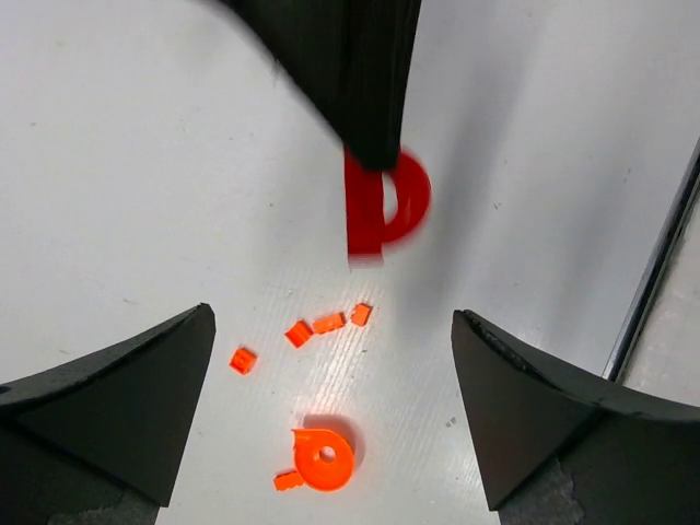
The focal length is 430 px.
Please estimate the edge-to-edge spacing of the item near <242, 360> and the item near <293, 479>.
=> 8.6cm
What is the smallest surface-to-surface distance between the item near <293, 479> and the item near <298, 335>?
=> 10.1cm
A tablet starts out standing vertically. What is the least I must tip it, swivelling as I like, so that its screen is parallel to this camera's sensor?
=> 77°
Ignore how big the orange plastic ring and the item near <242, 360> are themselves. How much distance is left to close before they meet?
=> 6.0cm
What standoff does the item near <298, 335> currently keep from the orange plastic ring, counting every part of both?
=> 6.3cm
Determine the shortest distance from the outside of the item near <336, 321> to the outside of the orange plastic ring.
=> 7.3cm
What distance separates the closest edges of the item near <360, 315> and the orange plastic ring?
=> 8.2cm
